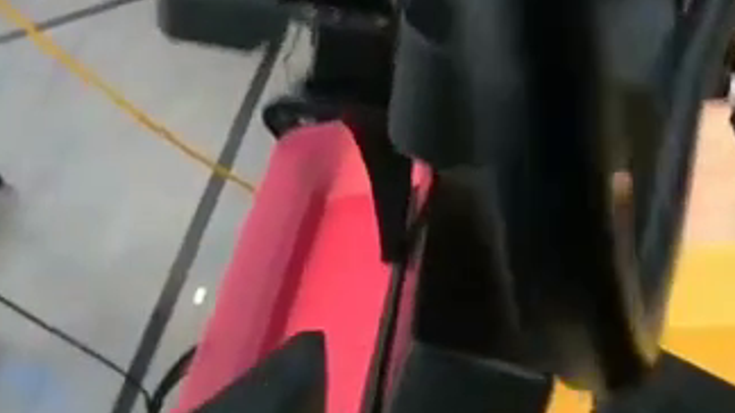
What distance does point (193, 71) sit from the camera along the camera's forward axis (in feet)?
8.47

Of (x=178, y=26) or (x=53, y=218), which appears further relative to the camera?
(x=53, y=218)

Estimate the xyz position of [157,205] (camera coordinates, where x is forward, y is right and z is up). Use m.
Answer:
(2.216, -0.628, 0.002)

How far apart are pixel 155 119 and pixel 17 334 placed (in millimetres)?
825

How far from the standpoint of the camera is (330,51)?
0.628ft

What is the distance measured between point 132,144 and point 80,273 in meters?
0.52

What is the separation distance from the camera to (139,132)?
2.53m

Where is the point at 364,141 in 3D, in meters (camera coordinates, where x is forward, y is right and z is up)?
(0.209, -0.001, 0.018)

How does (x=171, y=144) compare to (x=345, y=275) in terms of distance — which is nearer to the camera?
(x=345, y=275)

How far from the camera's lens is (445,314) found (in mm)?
135

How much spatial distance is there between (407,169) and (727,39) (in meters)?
0.11

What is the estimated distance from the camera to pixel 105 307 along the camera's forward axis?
204.9 centimetres

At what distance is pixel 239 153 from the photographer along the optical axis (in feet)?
7.09

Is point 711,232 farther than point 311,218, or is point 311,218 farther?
point 311,218

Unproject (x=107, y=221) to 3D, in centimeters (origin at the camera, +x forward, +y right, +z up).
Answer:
(229.9, -80.7, -4.7)

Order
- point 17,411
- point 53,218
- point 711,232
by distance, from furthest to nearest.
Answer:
1. point 53,218
2. point 17,411
3. point 711,232

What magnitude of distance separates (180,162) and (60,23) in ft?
5.29

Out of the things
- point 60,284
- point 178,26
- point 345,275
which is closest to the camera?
point 178,26

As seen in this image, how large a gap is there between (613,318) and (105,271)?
2.21 meters

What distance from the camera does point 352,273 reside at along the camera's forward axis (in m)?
0.51

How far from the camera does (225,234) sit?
1.98m

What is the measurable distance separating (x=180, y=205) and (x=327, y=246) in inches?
66.81

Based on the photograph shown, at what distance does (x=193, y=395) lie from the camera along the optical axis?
0.44m
